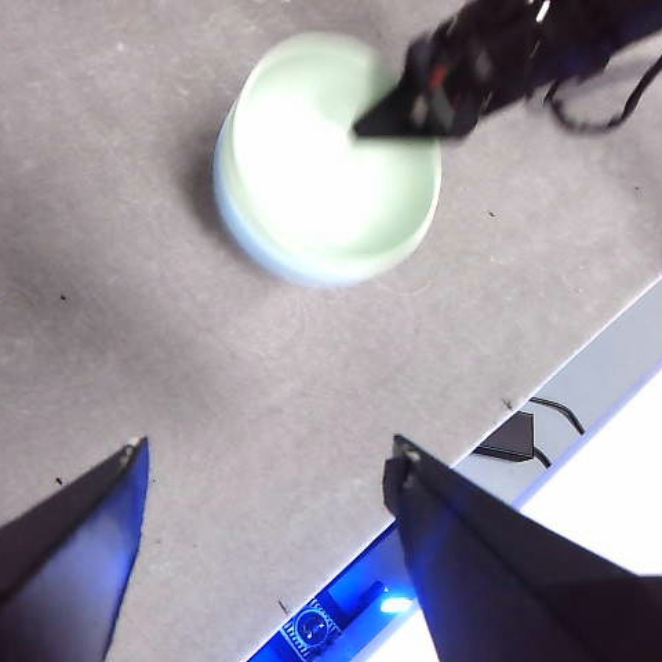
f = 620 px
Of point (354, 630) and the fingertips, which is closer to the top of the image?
The fingertips.
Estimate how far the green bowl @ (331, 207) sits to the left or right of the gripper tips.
Right 4.2 cm.
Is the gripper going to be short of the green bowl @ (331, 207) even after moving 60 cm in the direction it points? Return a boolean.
False
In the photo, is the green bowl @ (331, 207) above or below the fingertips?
Above.
